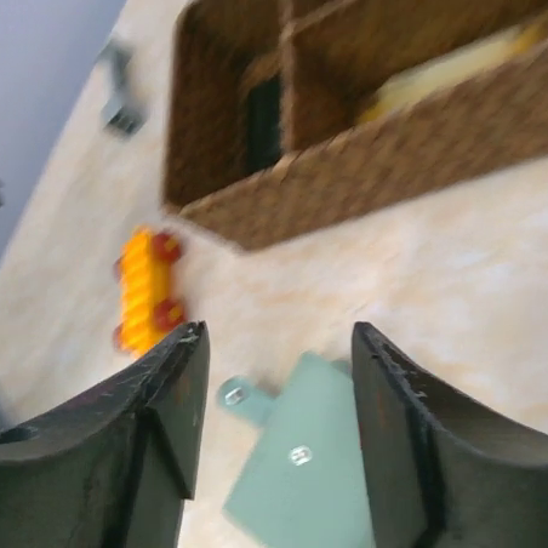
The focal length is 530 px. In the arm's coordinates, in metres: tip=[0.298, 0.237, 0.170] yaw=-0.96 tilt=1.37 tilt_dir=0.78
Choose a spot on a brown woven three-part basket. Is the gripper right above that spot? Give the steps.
Brown woven three-part basket: pixel (326, 26)
Going straight down, the gripper lands at: (476, 408)
Offset right in the image ≈ -0.030 m
Offset up in the image ≈ 0.217 m
Image right, in the arm's axes = (cos(yaw), sin(yaw)) = (cos(-0.96), sin(-0.96)) = (0.574, -0.819)
Image up, in the arm's axes = (-sin(yaw), cos(yaw)) = (0.819, 0.574)
Move = offset right · image right + offset up · image up = -0.030 · (0.574, -0.819) + 0.217 · (0.819, 0.574) = (0.161, 0.149) m
New position = tip + move = (0.298, 0.237) + (0.161, 0.149) = (0.459, 0.386) m
Length of the move = √(0.161² + 0.149²) = 0.219 m
Lined up (within 0.02 m)? 0.219 ≥ 0.02, so no
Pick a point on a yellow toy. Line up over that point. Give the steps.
Yellow toy: pixel (152, 310)
Going straight down, the gripper lands at: (476, 408)
Offset right in the image ≈ -0.232 m
Offset up in the image ≈ 0.094 m
Image right, in the arm's axes = (cos(yaw), sin(yaw)) = (cos(-0.96), sin(-0.96)) = (0.574, -0.819)
Image up, in the arm's axes = (-sin(yaw), cos(yaw)) = (0.819, 0.574)
Move = offset right · image right + offset up · image up = -0.232 · (0.574, -0.819) + 0.094 · (0.819, 0.574) = (-0.056, 0.244) m
New position = tip + move = (0.298, 0.237) + (-0.056, 0.244) = (0.242, 0.481) m
Length of the move = √((-0.056)² + 0.244²) = 0.250 m
Already lined up (within 0.02 m)? 0.250 ≥ 0.02, so no
